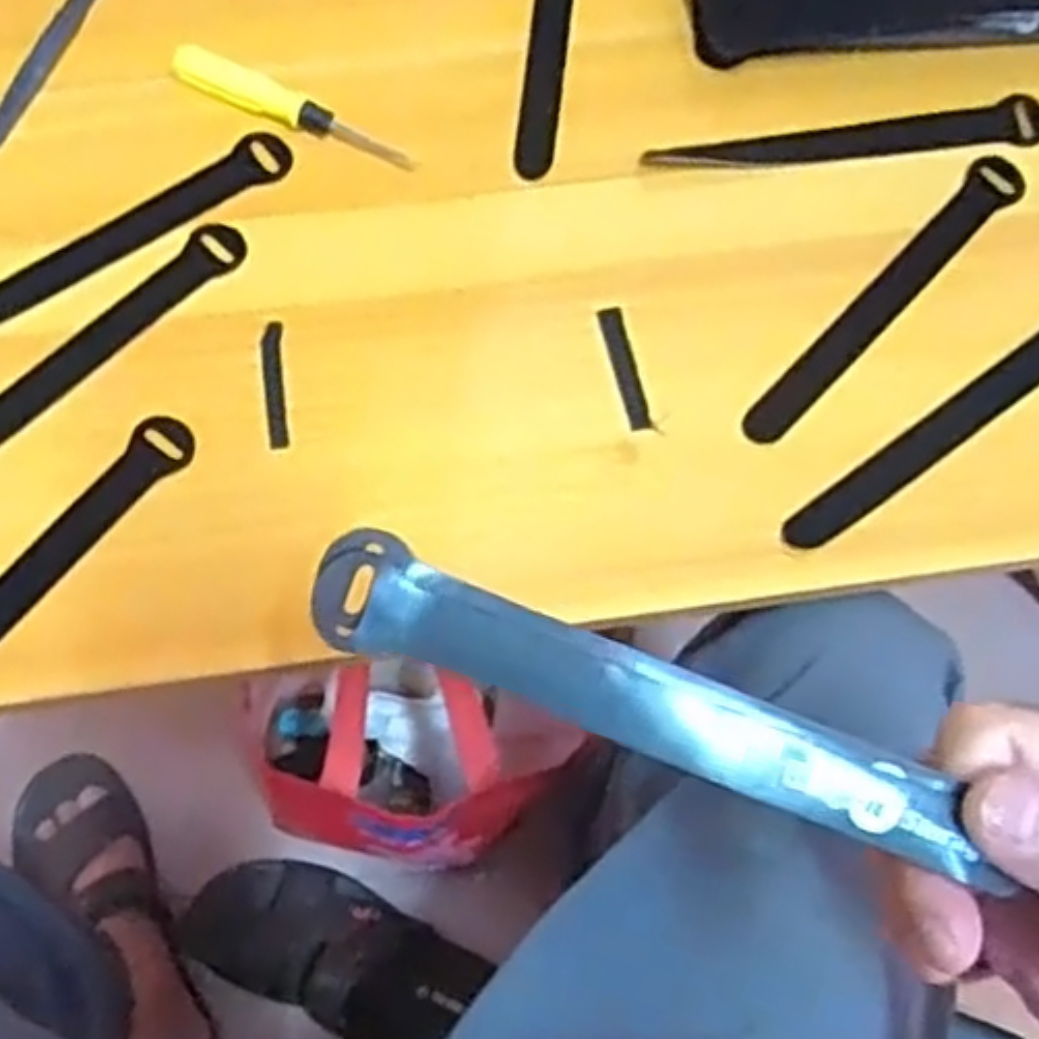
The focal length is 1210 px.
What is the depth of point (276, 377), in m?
0.53
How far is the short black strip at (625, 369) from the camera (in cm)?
53.6
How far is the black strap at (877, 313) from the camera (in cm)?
55.4
